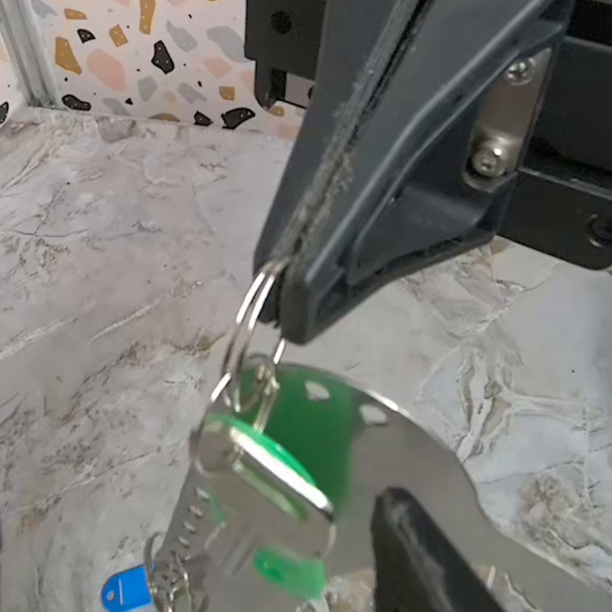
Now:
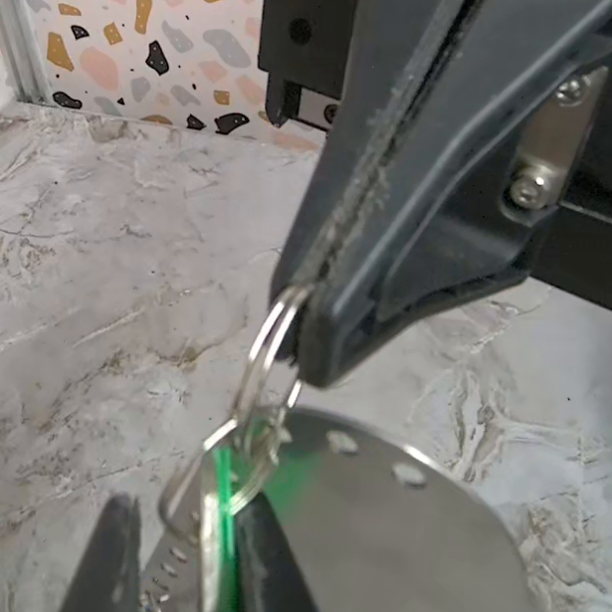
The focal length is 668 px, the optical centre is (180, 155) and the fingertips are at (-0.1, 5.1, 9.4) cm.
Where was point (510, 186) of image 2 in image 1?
[472, 157]
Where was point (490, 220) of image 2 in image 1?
[456, 189]
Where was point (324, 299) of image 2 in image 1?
[298, 269]
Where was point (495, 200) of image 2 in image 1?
[459, 171]
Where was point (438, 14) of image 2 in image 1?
[395, 12]
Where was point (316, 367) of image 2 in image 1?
[295, 328]
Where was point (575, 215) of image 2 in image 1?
[533, 180]
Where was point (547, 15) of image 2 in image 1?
[490, 9]
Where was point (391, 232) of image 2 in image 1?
[355, 208]
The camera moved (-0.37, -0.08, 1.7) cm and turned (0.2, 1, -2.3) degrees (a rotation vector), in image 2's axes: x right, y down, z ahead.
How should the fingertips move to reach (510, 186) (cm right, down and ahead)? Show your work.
Same point in image 1: (472, 157)
Lens distortion: small
Corrected for the turn = (472, 157) rotated by (-0.2, -1, 2.3) degrees = (458, 171)
Shift in x = 458 - 510 = -52 px
Pixels from centre = 458 - 180 = 278 px
Depth = (focal length * move right - pixels from centre * move ahead) / shift = (668 * (-0.37) - 278 * 1.7) / (-52) = (-247.16 - 472.6) / (-52) = -719.76 / (-52) = 13.8 cm
Right of the camera = (x - centre x) * depth / focal length = (510 - 180) * 13.8 / 668 = 6.8 cm
Down from the camera = (y - centre y) * depth / focal length = (186 - 155) * 13.8 / 668 = 0.6 cm
From the fingertips = (right, down, depth) - fingertips = (6.8, 0.6, 13.8) - (-0.1, 5.1, 9.4) = (6.9, -4.5, 4.4) cm
Would the fingertips close on that exact spot? no
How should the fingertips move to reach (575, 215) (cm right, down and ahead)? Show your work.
Same point in image 1: (533, 180)
Lens distortion: small
Corrected for the turn = (533, 180) rotated by (-0.2, -1, 2.3) degrees = (517, 196)
Shift in x = 517 - 575 = -58 px
Pixels from centre = 517 - 180 = 337 px
Depth = (focal length * move right - pixels from centre * move ahead) / shift = (668 * (-0.37) - 337 * 1.7) / (-58) = (-247.16 - 572.9) / (-58) = -820.06 / (-58) = 14.1 cm
Right of the camera = (x - centre x) * depth / focal length = (575 - 180) * 14.1 / 668 = 8.3 cm
Down from the camera = (y - centre y) * depth / focal length = (215 - 155) * 14.1 / 668 = 1.3 cm
From the fingertips = (right, down, depth) - fingertips = (8.3, 1.3, 14.1) - (-0.1, 5.1, 9.4) = (8.4, -3.8, 4.7) cm
Would the fingertips close on that exact spot? no
